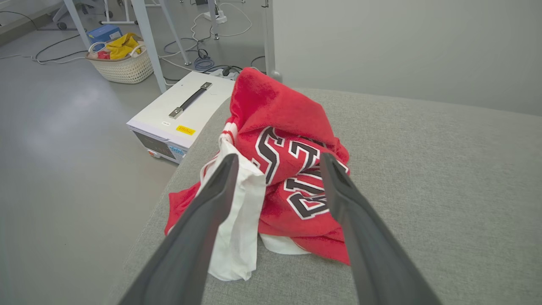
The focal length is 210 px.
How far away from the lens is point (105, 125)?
913 mm

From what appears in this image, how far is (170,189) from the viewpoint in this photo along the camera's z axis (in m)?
0.283

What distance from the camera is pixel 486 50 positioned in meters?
0.437

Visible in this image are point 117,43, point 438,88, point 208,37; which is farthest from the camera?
point 208,37

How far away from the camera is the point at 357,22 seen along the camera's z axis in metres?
0.480

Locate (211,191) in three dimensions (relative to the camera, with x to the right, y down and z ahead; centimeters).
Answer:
(-2.3, 1.7, 7.9)

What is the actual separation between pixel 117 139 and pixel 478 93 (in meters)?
1.234

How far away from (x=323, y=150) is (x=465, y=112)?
317 millimetres

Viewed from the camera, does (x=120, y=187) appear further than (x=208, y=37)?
No

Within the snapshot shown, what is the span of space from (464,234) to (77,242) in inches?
35.01

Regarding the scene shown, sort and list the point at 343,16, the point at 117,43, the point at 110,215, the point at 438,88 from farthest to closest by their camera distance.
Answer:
the point at 117,43 → the point at 110,215 → the point at 438,88 → the point at 343,16

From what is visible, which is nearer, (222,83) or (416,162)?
(416,162)

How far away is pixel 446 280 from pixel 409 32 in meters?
0.501

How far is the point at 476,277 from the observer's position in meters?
0.179

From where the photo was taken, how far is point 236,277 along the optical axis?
0.640 feet

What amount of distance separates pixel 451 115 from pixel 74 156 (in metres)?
1.186

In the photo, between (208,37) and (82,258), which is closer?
(82,258)

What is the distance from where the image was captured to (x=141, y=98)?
102.7 cm

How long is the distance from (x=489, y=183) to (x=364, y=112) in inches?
7.05

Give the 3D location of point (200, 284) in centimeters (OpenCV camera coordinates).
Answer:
(-2.2, 4.4, 6.5)

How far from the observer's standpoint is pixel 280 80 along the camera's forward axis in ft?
2.178

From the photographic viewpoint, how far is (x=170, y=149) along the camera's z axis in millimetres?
646

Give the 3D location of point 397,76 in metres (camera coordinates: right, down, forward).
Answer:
(0.340, -0.186, 0.542)
